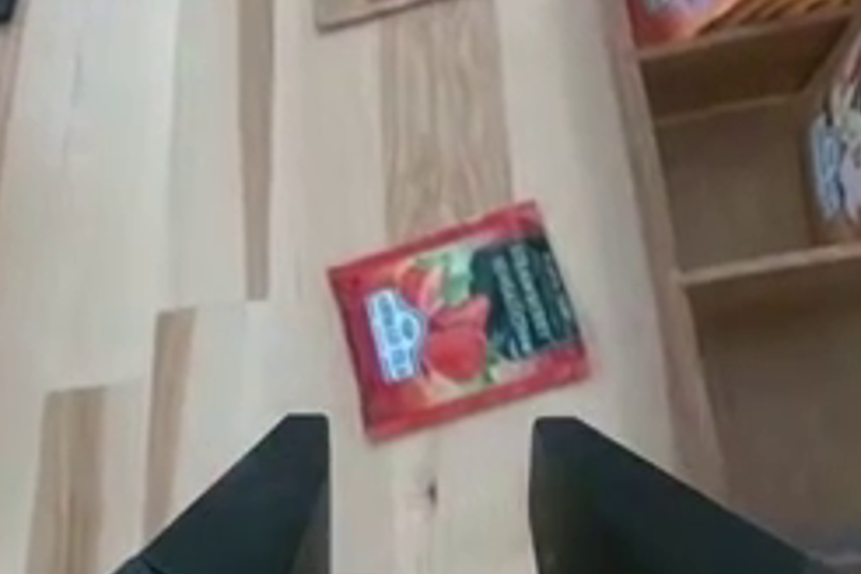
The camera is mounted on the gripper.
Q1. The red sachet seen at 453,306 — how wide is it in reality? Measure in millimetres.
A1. 74 millimetres wide.

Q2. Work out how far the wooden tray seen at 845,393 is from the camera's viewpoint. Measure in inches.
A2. The depth is 12.8 inches.

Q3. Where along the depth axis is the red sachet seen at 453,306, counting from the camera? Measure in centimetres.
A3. Roughly 37.9 centimetres from the viewpoint.

